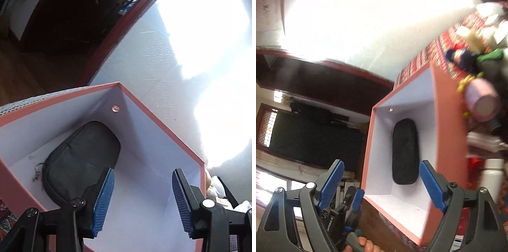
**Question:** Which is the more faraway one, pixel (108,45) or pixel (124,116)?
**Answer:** pixel (108,45)

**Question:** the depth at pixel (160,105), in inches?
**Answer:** 28.4 in

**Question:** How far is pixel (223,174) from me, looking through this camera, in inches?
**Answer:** 27.1 in

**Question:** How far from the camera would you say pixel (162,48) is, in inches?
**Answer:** 25.4 in

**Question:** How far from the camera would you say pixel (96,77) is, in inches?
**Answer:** 31.8 in

